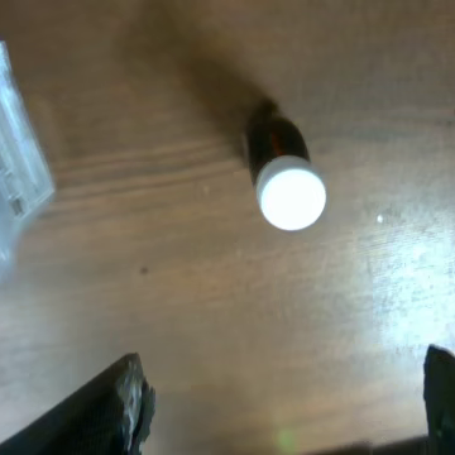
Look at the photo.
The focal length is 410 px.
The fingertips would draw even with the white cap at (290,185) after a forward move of 10.0 cm.
